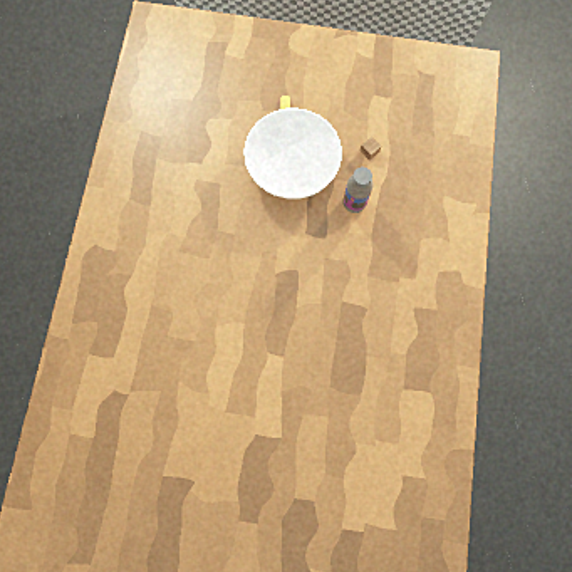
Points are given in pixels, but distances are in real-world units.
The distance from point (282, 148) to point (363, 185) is 8.2 in.
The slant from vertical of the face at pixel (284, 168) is 89°.
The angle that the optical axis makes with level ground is 78°.
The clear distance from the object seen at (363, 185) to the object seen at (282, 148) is 1.0 in.
